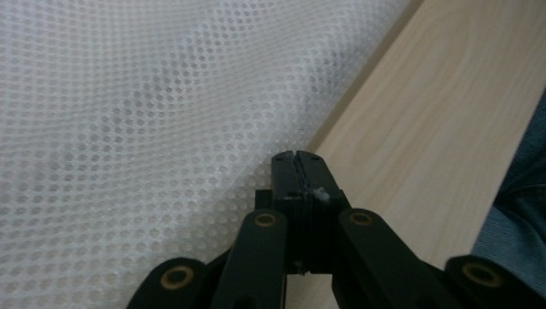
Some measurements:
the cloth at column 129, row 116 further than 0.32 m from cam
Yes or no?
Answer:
No
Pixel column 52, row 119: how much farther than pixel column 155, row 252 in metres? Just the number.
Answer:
0.028
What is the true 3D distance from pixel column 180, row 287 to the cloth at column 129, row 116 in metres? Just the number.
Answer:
0.111
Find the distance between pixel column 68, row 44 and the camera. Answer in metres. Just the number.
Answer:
0.145
